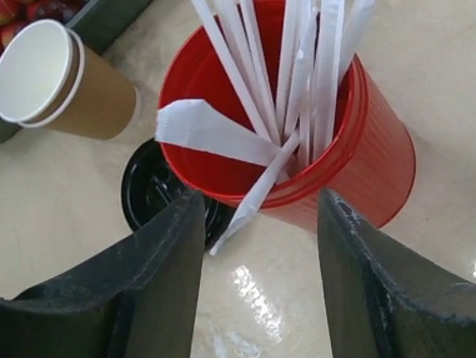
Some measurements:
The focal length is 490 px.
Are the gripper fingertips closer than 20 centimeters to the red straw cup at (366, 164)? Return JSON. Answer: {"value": true}
